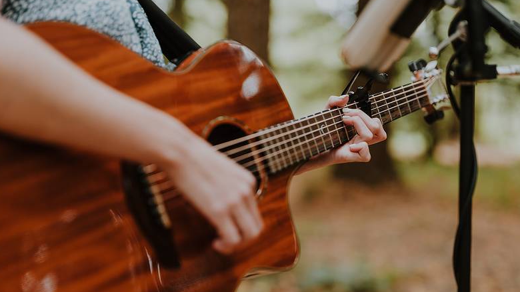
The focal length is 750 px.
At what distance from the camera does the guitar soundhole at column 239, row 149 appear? Around 0.976m.
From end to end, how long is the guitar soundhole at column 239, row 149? 0.098m end to end.
